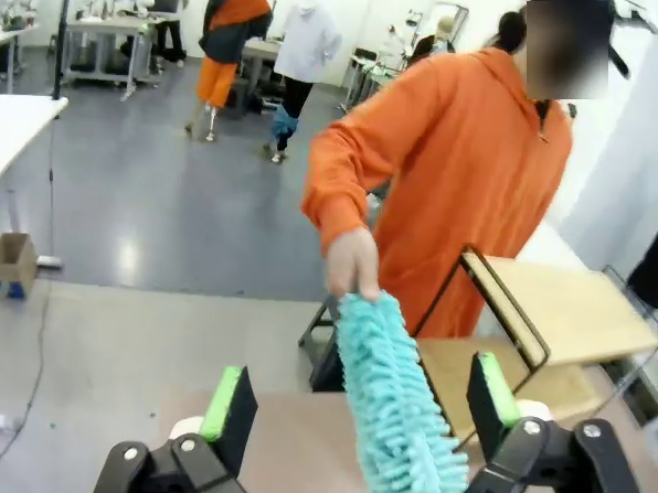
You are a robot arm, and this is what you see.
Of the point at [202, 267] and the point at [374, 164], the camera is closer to the point at [374, 164].
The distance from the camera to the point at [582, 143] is one hundred eighty centimetres.
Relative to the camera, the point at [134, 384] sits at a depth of one hundred forty-five centimetres.
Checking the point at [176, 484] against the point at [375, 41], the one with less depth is the point at [176, 484].
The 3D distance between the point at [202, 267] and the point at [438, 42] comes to two hundred eighty-nine centimetres.
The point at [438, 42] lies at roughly three hundred twenty-eight centimetres from the camera.
